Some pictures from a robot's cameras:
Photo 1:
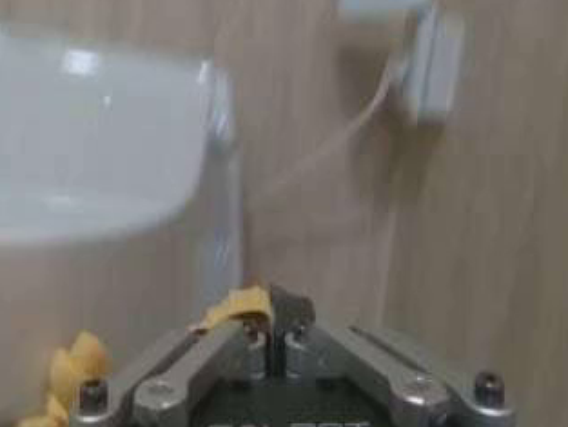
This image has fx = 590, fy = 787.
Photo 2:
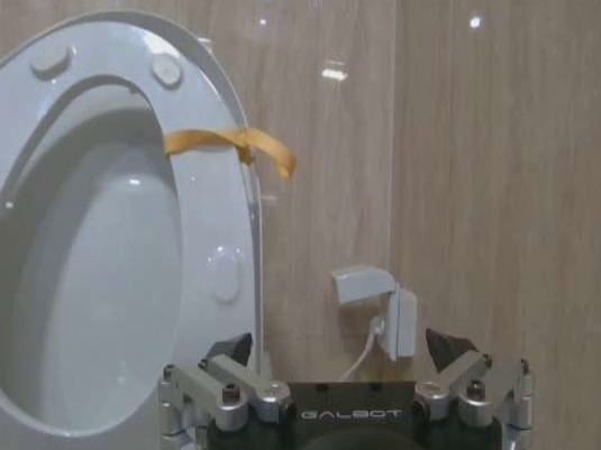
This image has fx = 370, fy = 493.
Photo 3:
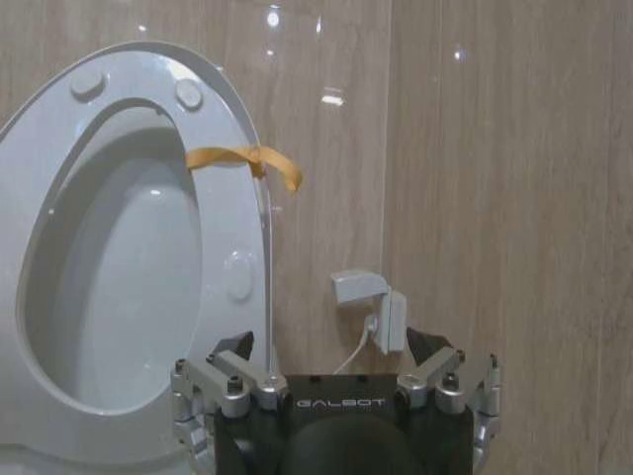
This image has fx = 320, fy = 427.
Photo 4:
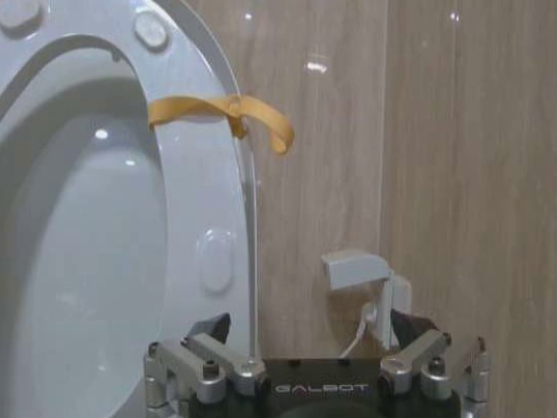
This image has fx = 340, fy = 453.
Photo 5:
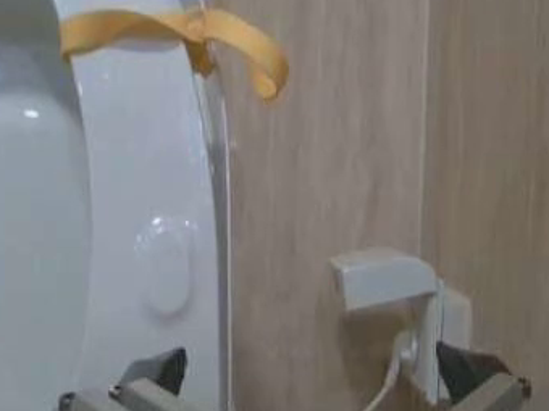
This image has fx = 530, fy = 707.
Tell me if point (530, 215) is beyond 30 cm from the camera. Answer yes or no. yes
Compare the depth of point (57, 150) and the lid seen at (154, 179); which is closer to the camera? lid seen at (154, 179)
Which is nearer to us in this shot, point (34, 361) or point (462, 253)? point (34, 361)
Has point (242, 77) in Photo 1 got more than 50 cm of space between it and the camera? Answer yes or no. yes
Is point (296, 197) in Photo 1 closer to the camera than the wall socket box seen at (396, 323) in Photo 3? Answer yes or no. no
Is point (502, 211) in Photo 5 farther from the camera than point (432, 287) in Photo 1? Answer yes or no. no
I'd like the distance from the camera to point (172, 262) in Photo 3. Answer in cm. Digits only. 46.6
